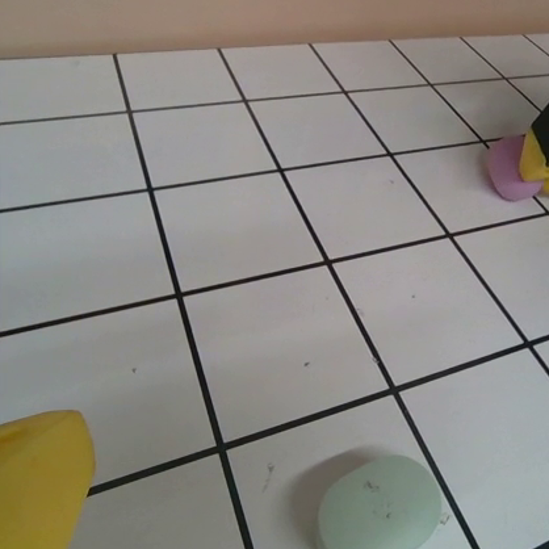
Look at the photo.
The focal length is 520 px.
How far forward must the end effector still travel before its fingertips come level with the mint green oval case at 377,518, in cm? Roughly 8.0 centimeters ahead of the tips.
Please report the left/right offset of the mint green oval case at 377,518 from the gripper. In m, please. From here, 0.014 meters to the right.
